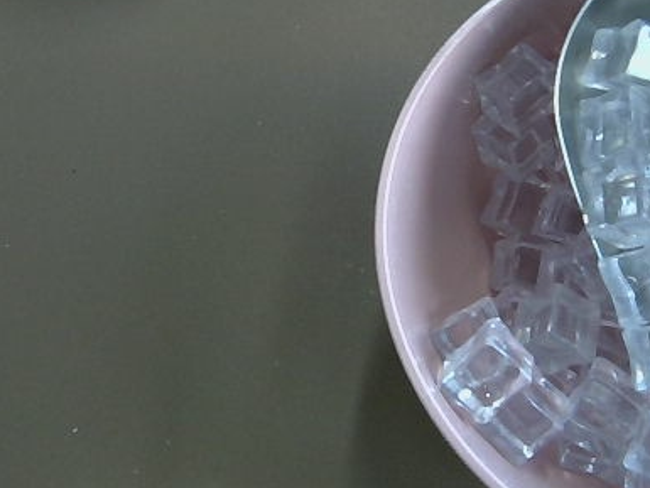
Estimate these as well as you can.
Find the depth of the spot at pixel (146,284).
348 mm.
If you measured straight from the spot at pixel (500,88) to the spot at pixel (146,284) with a ruler, what would you get?
174 mm.
How long would a straight line from the spot at pixel (544,444) to the spot at pixel (108,277) be?
199 mm.
If you measured from the camera, would the spot at pixel (500,88) or the spot at pixel (9,262) be closer?
The spot at pixel (500,88).
Tell me how far into the scene the spot at pixel (108,277) sits, measured from the camera.
351 mm.
The spot at pixel (544,444): less than 350 mm from camera? Answer yes or no.
Yes.
Distance from the spot at pixel (10,108) to the spot at pixel (9,262)?
76 mm.
